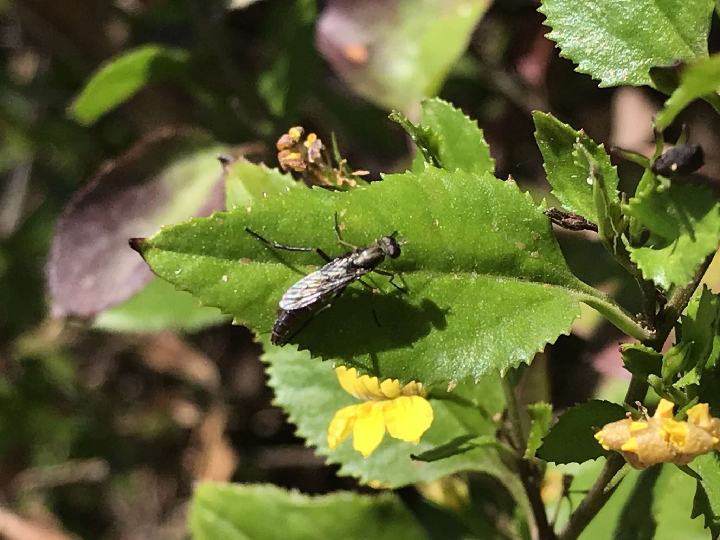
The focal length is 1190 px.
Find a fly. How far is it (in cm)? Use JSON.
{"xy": [328, 278], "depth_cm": 10.9}
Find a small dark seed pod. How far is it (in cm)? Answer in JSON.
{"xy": [679, 160], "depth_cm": 9.7}
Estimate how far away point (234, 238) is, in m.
0.106
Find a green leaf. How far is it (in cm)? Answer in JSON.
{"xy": [438, 268], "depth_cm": 10.8}
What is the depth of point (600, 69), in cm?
10.8
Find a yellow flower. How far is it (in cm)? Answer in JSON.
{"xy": [379, 412], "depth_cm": 11.6}
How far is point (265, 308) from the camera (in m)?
0.107
